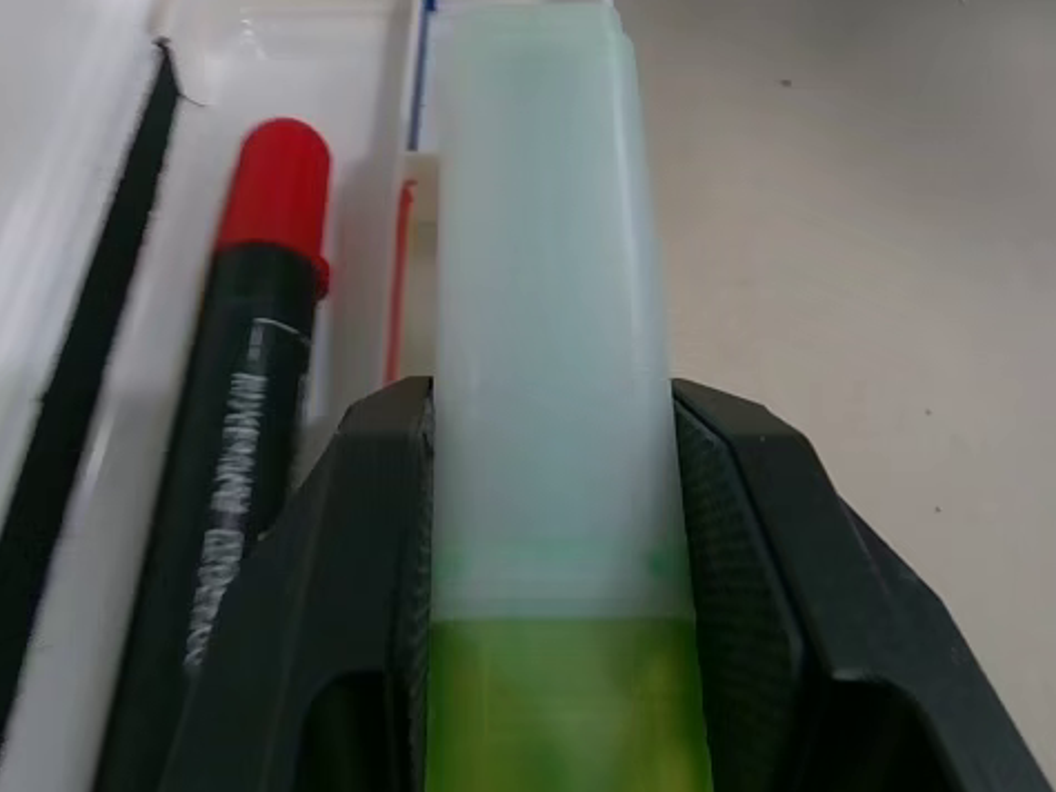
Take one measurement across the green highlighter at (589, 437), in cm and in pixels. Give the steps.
Actual size ≈ 2.3 cm
Edges: (436, 437), (674, 437)
Apparent size = 674 - 436 = 238 px
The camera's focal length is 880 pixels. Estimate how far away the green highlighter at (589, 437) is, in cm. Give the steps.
Distance from the camera = focal length × actual size / apparent size = 880 × 2.3 / 238 = 8.5 cm
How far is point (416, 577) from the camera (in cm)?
6.6
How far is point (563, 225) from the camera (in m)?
0.10
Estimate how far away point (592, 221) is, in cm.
9.9
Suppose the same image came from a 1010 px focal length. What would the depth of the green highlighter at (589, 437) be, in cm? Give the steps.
Distance from the camera = focal length × actual size / apparent size = 1010 × 2.3 / 238 = 9.8 cm
